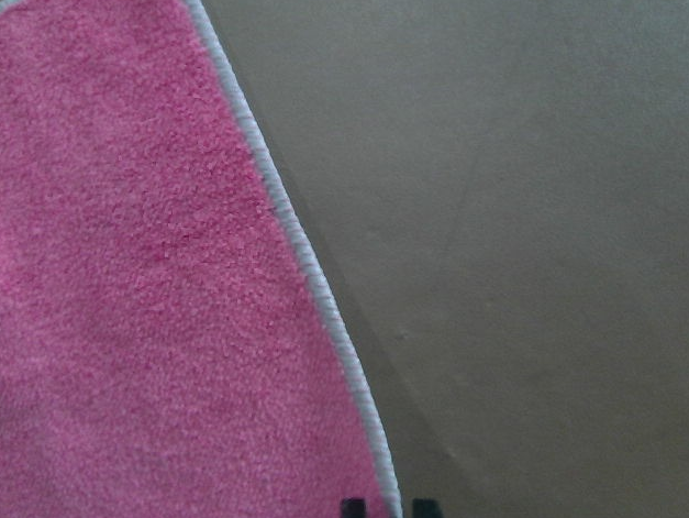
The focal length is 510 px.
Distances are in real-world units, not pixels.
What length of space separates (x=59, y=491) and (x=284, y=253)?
4.41 inches

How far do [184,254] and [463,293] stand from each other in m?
0.095

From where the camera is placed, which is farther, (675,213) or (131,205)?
(131,205)

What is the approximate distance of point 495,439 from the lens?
0.158m

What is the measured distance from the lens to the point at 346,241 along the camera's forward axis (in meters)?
0.171

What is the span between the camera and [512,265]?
0.163 meters

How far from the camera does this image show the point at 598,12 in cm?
16.7

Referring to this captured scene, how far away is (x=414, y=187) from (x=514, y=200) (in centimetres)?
3.2

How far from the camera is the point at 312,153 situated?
0.175 m

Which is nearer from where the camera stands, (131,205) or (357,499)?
(357,499)

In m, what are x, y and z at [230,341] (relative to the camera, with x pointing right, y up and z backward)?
(-0.038, -0.028, -0.171)

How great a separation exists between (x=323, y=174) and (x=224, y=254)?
0.044 meters

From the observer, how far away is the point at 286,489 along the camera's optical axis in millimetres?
163

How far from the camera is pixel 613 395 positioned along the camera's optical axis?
0.155m

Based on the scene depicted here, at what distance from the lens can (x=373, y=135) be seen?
0.173 metres

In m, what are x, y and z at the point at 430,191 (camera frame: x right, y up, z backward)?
(0.028, 0.022, -0.169)

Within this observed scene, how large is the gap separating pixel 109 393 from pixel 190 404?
0.030 m

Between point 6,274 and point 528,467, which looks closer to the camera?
point 528,467

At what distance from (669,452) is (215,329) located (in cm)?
14.6

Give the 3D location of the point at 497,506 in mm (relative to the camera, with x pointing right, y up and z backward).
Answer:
(47, -76, -156)

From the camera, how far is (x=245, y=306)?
0.562 feet
